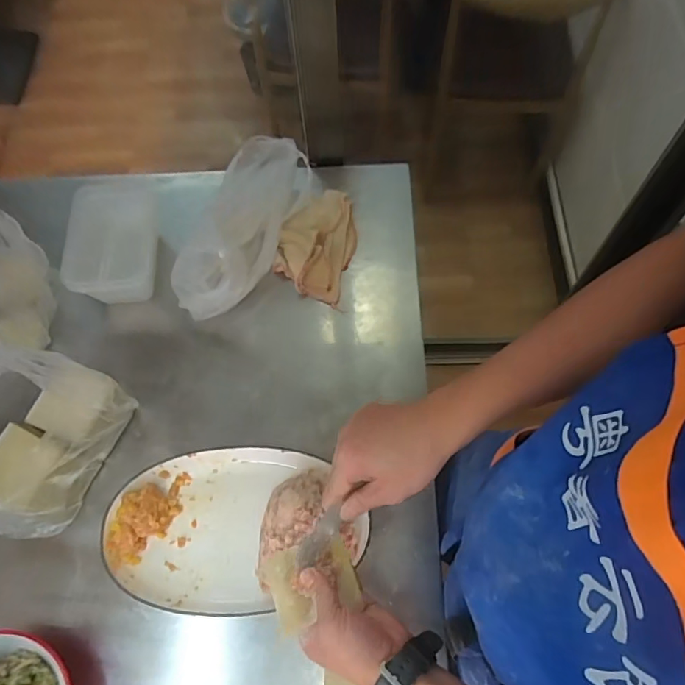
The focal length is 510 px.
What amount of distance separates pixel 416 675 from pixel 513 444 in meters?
0.241

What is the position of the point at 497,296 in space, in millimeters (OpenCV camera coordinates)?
(500, -129, 1639)

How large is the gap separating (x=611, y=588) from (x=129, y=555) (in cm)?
53.5

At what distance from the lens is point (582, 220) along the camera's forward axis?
6.858 ft

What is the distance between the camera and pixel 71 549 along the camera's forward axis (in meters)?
0.637

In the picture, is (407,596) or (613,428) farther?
(407,596)

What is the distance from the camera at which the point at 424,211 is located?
6.379 ft

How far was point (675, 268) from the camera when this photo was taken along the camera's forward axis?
0.346 m

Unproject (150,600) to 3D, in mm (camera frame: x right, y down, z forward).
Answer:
(-221, 303, 554)

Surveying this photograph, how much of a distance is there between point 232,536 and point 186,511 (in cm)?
6.6

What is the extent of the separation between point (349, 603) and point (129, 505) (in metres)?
0.297

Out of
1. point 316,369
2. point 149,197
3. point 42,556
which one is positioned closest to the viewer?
point 42,556

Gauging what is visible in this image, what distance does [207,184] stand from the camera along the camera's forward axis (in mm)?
901

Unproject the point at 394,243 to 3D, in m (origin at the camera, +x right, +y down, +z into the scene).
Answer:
(0.085, -0.148, 0.832)

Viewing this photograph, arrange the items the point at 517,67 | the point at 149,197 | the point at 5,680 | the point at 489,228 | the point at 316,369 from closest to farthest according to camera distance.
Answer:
the point at 5,680 < the point at 149,197 < the point at 316,369 < the point at 517,67 < the point at 489,228

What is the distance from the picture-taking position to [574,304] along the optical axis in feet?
1.282

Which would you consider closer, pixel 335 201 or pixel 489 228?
pixel 335 201

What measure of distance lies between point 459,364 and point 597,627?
140.5 cm

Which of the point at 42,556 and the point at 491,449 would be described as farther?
the point at 42,556

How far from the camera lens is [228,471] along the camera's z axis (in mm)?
632

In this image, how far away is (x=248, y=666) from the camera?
533 mm

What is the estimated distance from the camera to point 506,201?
2019 mm

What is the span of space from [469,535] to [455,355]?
1.284 m
